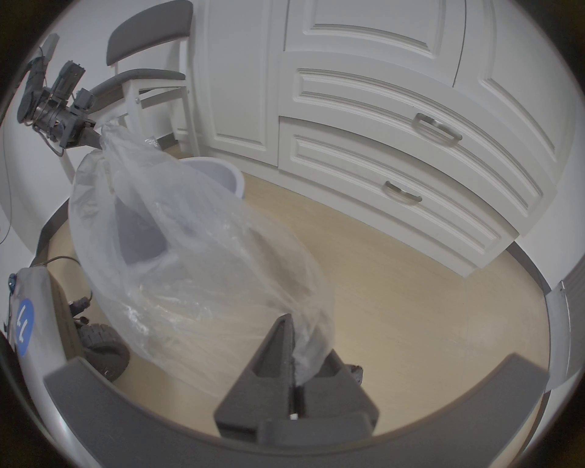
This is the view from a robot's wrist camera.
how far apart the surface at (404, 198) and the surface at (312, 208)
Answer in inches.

about 11.4 inches

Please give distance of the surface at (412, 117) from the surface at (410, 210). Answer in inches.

about 9.6 inches

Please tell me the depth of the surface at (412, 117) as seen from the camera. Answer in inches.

about 9.1 inches

